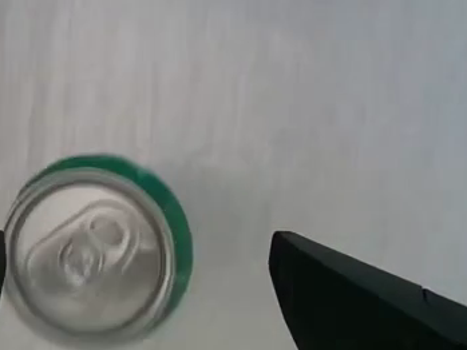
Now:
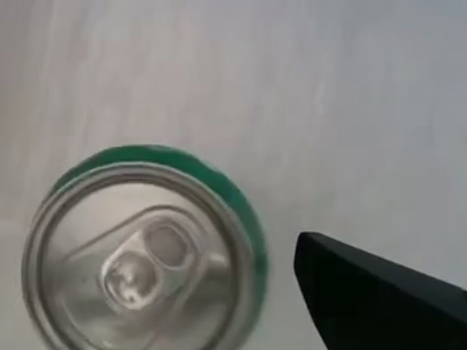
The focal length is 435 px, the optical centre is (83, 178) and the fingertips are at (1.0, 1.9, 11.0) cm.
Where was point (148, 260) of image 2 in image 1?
[93, 245]
